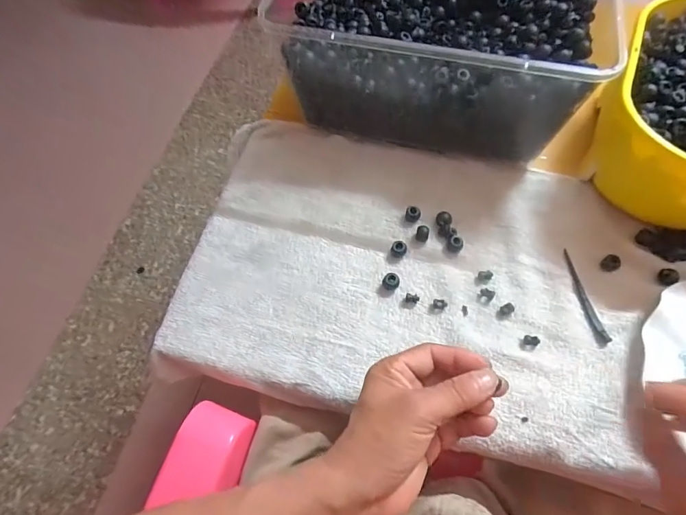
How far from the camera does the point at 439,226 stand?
427 mm

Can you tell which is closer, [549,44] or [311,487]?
[311,487]

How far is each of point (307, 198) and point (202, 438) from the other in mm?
248

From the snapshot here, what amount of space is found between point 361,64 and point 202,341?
294 millimetres

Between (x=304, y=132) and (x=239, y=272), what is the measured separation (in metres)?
0.182

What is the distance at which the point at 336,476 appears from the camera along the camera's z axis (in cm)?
26.0

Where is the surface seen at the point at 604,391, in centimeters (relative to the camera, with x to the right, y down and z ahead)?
(21.1, 10.9, 34.4)

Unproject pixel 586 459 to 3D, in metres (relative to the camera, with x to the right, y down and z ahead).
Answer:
(0.189, 0.156, 0.329)

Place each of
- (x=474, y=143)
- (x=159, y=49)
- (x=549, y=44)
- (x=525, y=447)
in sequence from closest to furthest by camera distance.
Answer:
1. (x=525, y=447)
2. (x=549, y=44)
3. (x=474, y=143)
4. (x=159, y=49)

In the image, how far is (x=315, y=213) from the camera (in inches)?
17.22

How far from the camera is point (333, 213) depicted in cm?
43.8

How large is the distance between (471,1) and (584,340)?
1.203ft

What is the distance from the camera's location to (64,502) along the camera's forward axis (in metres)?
0.748

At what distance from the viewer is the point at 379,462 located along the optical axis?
0.850 ft

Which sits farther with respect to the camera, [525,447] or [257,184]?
[257,184]

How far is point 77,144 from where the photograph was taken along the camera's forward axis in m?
0.987

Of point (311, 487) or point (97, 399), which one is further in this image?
point (97, 399)

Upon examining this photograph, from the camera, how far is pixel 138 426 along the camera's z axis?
2.707 feet

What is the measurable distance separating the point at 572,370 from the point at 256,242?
1.009 feet

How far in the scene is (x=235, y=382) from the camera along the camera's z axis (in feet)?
1.208

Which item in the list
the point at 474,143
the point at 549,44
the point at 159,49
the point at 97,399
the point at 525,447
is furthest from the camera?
the point at 159,49

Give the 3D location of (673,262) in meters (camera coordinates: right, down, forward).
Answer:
(0.305, 0.005, 0.392)

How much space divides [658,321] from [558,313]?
7.6 centimetres
